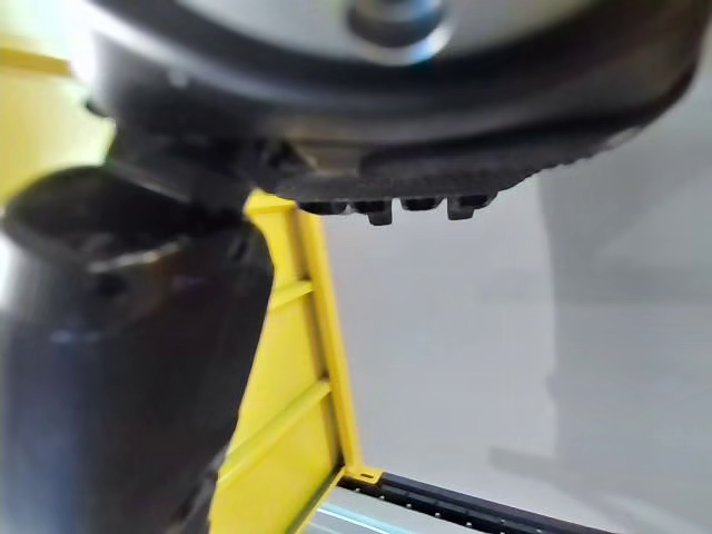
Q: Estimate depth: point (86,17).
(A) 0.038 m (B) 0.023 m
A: (A) 0.038 m
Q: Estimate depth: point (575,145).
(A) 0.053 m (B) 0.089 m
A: (A) 0.053 m
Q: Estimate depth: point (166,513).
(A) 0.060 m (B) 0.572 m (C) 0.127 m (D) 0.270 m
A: (A) 0.060 m
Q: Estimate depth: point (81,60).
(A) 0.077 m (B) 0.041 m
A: (B) 0.041 m
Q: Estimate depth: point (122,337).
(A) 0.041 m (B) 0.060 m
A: (A) 0.041 m
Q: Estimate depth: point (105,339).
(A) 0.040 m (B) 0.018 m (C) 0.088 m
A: (A) 0.040 m
